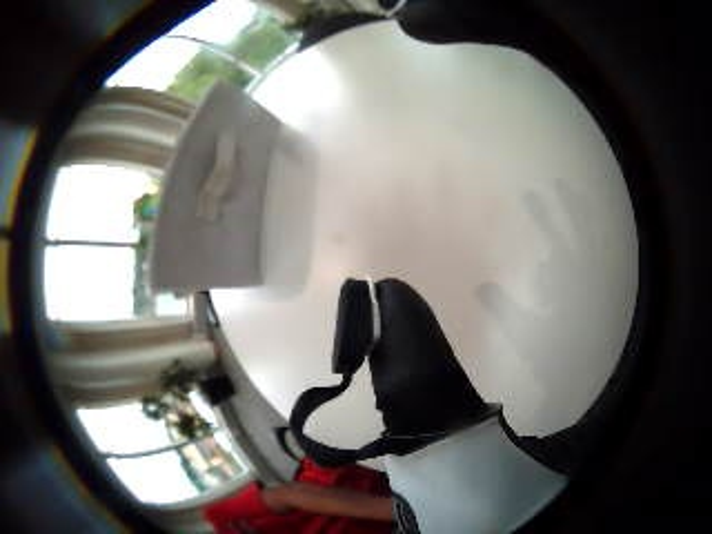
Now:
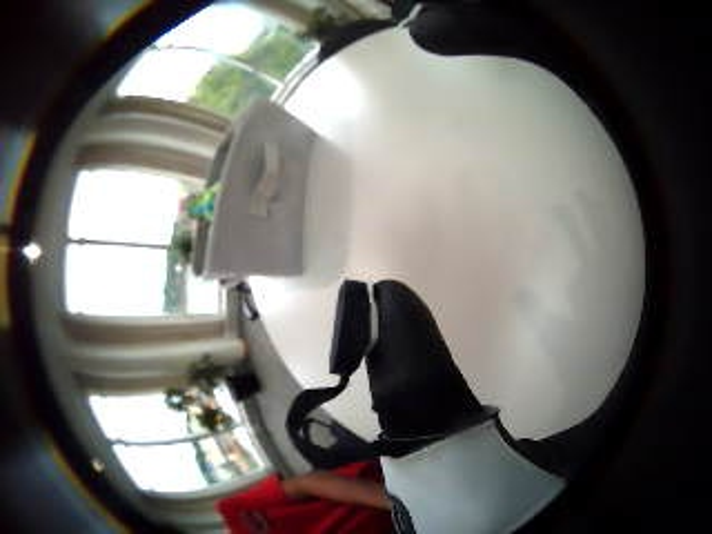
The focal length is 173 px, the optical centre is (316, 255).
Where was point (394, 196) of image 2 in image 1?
[362, 197]
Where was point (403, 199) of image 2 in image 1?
[372, 200]
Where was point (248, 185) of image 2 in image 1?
[196, 182]
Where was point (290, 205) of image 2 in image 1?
[246, 205]
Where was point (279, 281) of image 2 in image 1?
[237, 289]
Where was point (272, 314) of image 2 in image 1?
[232, 324]
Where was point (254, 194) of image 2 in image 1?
[203, 193]
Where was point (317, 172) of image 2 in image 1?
[278, 167]
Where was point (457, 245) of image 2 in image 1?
[434, 258]
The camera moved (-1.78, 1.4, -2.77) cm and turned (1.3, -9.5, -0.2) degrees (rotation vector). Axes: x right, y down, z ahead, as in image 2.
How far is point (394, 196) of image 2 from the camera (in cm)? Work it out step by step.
In image 1: (362, 197)
Lens distortion: too large to triangulate
Depth by eye ~ 17.9 cm
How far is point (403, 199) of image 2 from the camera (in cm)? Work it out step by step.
In image 1: (372, 200)
Lens distortion: too large to triangulate
Depth by eye ~ 17.0 cm
